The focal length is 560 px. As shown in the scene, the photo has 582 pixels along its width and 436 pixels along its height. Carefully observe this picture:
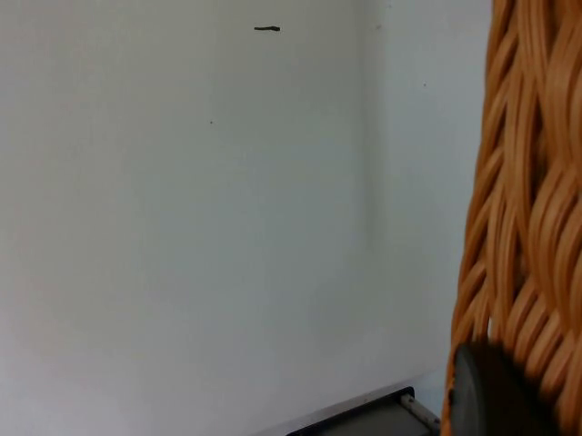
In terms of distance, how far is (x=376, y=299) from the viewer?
0.369 metres

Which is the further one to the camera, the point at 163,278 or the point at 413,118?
the point at 413,118

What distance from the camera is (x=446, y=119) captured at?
14.11 inches

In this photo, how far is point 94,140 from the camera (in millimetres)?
274

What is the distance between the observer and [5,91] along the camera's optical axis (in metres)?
0.254

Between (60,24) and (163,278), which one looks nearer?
(60,24)

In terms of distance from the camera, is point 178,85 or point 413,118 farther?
point 413,118

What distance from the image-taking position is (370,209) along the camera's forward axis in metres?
0.351

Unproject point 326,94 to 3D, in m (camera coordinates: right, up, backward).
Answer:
(0.018, 0.076, -0.320)

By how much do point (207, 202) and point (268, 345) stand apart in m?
0.100

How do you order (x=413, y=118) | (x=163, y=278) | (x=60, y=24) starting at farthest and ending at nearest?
(x=413, y=118) > (x=163, y=278) > (x=60, y=24)

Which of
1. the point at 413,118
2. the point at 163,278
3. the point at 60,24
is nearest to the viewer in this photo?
the point at 60,24

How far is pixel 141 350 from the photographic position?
31.0cm

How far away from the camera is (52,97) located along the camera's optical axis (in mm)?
263

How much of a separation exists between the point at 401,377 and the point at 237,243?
0.533ft

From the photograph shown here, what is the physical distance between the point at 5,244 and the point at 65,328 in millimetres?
53

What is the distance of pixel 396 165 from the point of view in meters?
0.351

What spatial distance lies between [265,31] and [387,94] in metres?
0.085

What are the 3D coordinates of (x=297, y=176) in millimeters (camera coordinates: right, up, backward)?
(2, 30, -324)

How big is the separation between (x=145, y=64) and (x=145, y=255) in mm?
98

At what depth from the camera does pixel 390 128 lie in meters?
0.343

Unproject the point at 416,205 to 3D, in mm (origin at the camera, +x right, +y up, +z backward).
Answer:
(80, 15, -365)

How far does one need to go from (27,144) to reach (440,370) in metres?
0.307
